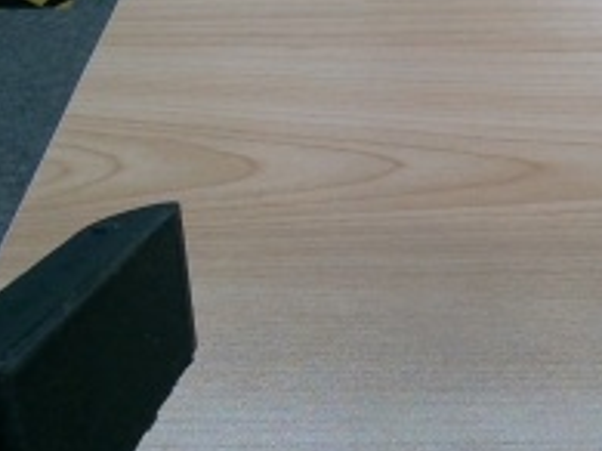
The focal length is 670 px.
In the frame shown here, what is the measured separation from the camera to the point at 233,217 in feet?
0.46

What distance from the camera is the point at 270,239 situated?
134mm

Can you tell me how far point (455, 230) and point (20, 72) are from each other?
791 mm

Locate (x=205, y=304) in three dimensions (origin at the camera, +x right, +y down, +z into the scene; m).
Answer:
(-0.016, 0.014, 0.126)

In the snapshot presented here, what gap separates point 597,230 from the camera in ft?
0.42

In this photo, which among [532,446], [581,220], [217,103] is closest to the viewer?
[532,446]

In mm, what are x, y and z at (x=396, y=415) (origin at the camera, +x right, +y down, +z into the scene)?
(16, 31, 109)

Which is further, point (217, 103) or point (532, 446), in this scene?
point (217, 103)

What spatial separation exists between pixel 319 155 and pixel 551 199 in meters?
0.05

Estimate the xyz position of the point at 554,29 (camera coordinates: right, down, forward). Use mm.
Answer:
(69, -53, 171)

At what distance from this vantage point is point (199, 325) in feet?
0.40

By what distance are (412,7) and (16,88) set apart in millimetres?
715

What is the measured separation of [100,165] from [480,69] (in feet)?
0.30

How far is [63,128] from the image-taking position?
16.0cm

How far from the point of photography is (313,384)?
0.11 meters

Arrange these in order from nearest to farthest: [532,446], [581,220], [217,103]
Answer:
[532,446] → [581,220] → [217,103]

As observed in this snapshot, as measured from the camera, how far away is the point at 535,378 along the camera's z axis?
0.11m

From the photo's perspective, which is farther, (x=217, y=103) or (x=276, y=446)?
(x=217, y=103)

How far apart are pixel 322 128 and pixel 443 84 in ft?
0.11

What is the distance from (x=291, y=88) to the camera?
0.16m

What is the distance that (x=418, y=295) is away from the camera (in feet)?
0.40

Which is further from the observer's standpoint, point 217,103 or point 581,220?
point 217,103

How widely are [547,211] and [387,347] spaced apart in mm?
45
